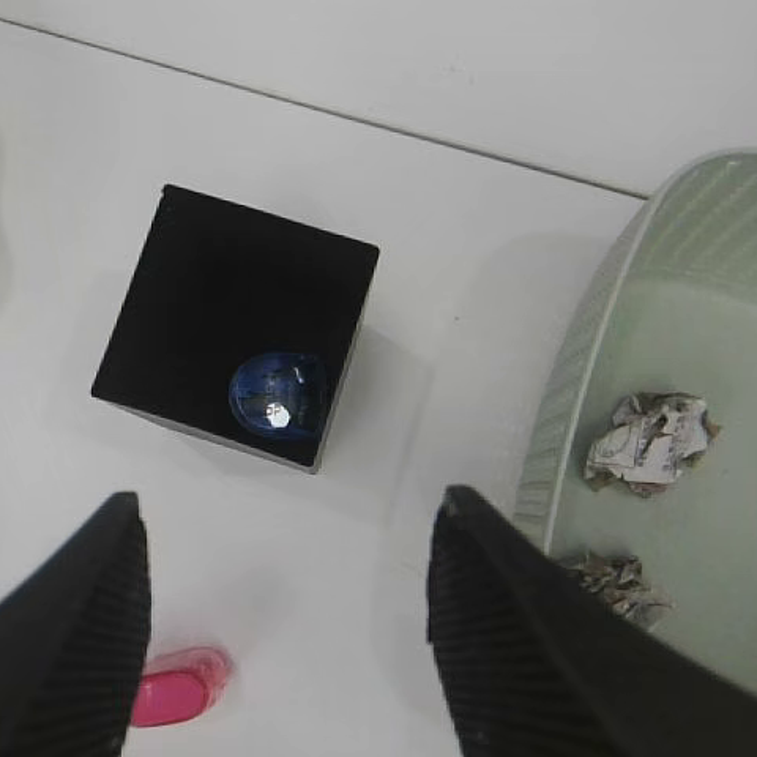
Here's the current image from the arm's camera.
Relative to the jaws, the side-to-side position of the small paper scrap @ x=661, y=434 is 15cm right.
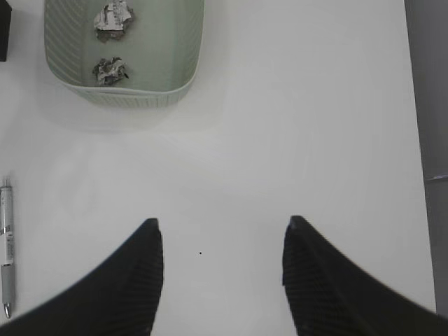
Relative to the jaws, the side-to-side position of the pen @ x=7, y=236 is 23cm left.
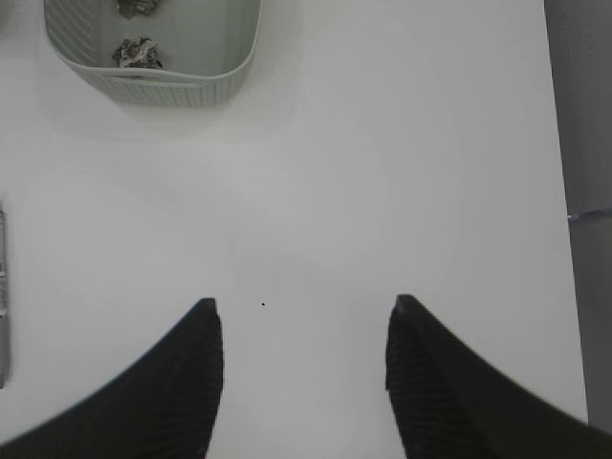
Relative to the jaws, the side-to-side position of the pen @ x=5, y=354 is 23cm left.
